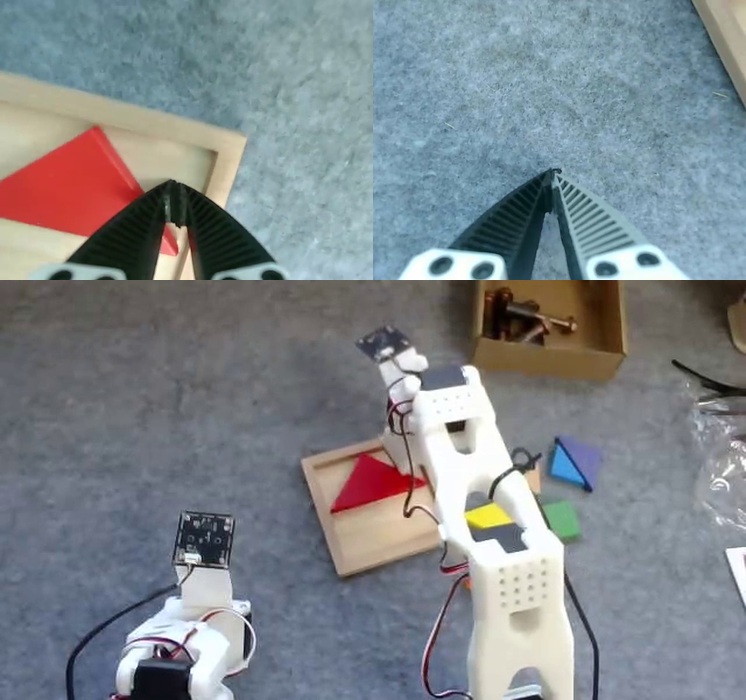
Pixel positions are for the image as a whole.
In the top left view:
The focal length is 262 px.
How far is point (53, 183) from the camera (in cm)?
11.1
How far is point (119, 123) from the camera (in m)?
0.104
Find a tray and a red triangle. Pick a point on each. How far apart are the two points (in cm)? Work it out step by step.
Tray: pixel (146, 122), depth: about 10.5 cm
Red triangle: pixel (64, 181), depth: about 11.1 cm
Gap across the image: about 4.3 cm
Depth gap = 11.1 - 10.5 = 0.6 cm
Total distance = sqrt(gap across the image^2 + depth gap^2) = sqrt(4.3^2 + 0.6^2) = 4.3 cm
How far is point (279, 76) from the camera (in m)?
0.107
